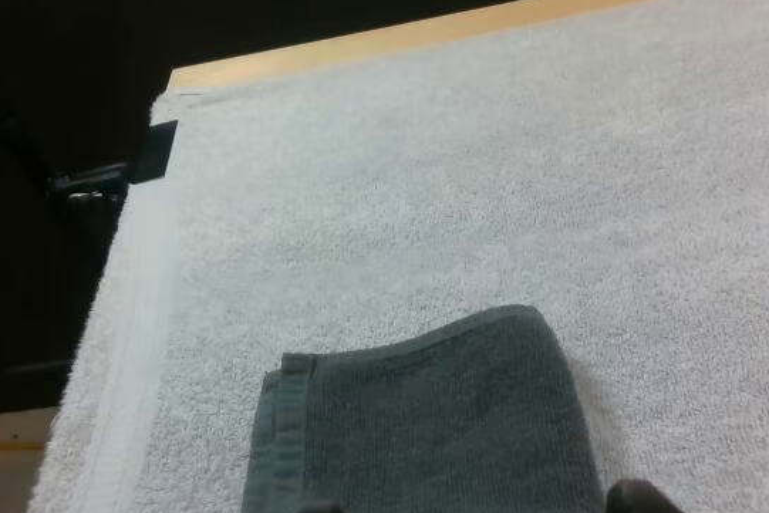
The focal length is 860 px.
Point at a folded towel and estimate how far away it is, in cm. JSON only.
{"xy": [424, 466], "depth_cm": 33.4}
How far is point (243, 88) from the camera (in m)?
0.58
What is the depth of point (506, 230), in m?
0.45
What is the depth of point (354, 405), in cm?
36.3
